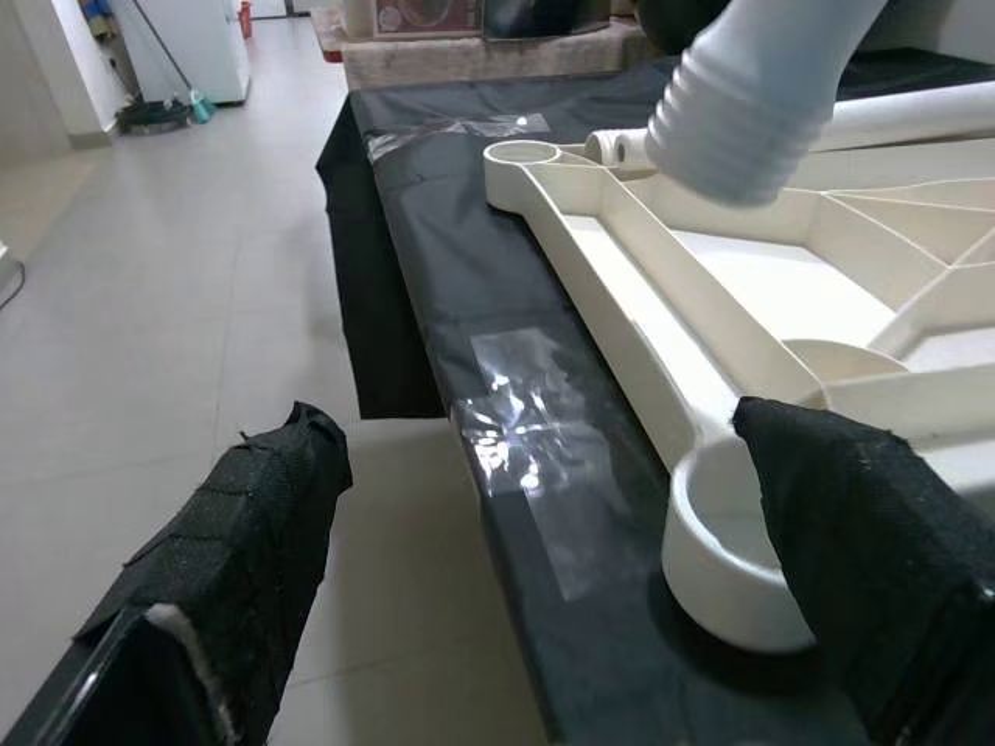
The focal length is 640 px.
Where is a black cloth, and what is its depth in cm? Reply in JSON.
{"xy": [886, 555], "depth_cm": 6.9}
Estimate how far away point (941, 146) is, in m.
0.46
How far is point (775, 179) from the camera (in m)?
0.19
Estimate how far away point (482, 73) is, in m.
1.06
